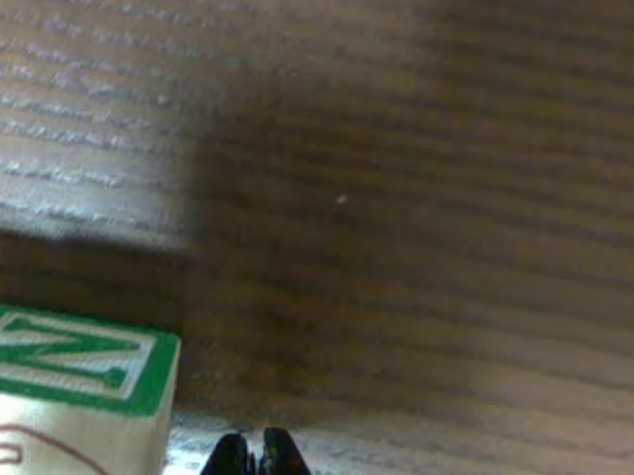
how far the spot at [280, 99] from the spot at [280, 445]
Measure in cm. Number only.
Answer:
4.8
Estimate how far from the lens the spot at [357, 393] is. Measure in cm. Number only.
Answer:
10.5
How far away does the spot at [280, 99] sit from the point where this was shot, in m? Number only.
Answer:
0.096
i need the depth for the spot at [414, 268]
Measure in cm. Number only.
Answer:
10.2
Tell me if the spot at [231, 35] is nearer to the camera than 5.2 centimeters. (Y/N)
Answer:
N
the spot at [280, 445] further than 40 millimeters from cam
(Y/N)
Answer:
Y
